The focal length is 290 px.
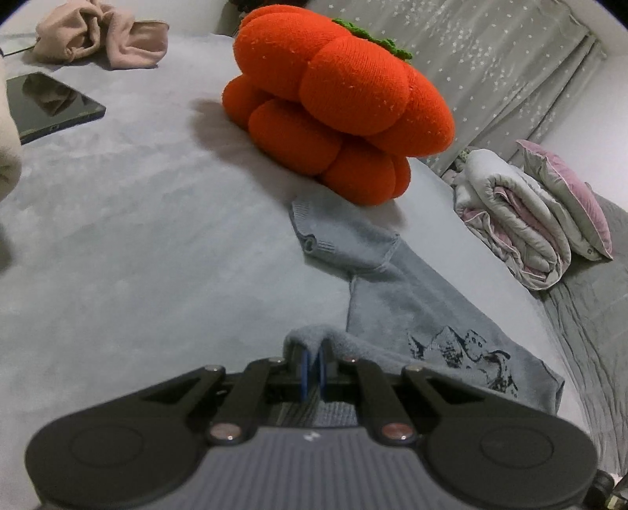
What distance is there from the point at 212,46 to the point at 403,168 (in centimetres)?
94.8

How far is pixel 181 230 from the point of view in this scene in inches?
8.37

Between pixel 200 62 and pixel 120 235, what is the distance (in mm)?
696

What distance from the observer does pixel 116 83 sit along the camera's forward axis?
0.31m

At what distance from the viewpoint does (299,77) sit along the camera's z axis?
0.27 m

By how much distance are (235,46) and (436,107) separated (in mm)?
258

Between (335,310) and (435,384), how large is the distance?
16.7 centimetres

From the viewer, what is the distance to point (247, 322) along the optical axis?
19.6 centimetres

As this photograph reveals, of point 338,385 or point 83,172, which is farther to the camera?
point 83,172

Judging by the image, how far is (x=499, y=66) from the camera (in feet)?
4.56

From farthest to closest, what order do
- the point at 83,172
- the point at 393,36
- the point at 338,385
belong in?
the point at 393,36 > the point at 83,172 > the point at 338,385

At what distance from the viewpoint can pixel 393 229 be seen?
0.45 m

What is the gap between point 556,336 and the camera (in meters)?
0.69

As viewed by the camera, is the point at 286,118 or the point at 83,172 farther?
the point at 286,118

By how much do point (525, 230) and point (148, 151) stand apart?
1025 millimetres

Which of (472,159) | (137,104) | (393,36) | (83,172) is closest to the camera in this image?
(83,172)

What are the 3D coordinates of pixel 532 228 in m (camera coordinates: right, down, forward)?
(0.742, -0.175, 0.778)

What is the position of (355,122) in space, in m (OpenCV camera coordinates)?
(0.051, -0.181, 0.303)

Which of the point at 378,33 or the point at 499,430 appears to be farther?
the point at 378,33

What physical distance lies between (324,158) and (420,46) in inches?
79.73

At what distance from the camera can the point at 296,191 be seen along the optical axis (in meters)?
0.35

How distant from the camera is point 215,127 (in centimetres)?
35.9

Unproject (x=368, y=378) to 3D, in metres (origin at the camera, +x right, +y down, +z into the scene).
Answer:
(0.018, 0.031, 0.091)
